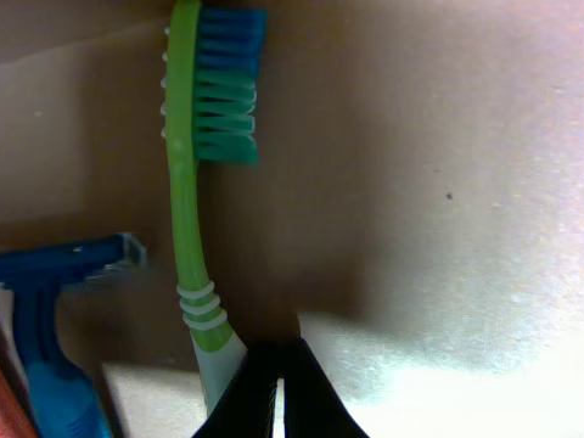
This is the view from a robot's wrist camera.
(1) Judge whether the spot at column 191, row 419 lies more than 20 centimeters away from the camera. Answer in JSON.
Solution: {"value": false}
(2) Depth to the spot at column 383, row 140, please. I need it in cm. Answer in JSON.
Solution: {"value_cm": 8.5}
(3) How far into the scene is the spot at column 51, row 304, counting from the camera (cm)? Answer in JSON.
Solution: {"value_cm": 8.0}
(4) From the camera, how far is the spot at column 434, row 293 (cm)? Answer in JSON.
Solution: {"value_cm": 9.3}
